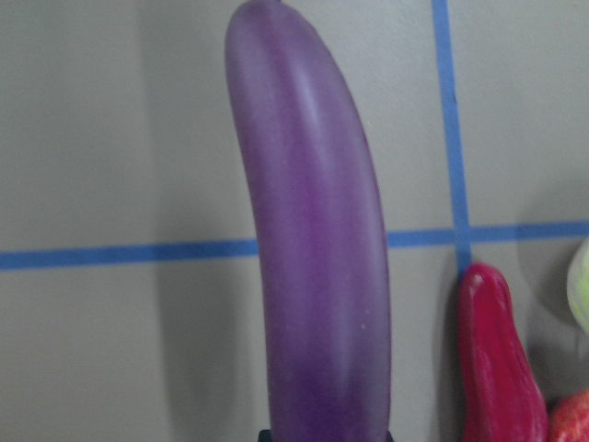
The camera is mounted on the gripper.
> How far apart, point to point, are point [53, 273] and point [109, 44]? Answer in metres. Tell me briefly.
Around 0.133 m, point to point.
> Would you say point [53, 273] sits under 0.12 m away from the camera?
Nope.
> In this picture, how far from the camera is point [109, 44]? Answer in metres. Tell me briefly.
It's roughly 0.243 m from the lens.
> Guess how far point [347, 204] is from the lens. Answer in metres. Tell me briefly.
Estimated at 0.101 m.
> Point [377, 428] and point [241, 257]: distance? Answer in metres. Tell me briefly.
Best guess: 0.148 m.
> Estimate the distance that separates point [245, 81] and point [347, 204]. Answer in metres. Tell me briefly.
approx 0.041 m
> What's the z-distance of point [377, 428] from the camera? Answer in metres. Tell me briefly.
Estimated at 0.112 m.
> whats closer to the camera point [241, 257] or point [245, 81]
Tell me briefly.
Point [245, 81] is in front.
